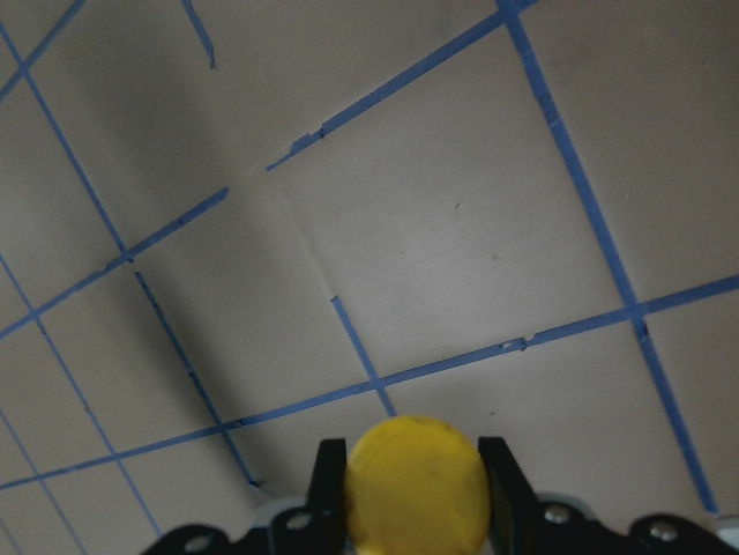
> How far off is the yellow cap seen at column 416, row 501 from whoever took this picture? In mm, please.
Somewhere near 138 millimetres.
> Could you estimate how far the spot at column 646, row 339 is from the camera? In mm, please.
Its depth is about 417 millimetres.
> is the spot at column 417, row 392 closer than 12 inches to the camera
no
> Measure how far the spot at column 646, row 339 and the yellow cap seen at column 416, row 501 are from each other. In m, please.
Around 0.344 metres.
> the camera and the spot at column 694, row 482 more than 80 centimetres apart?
no
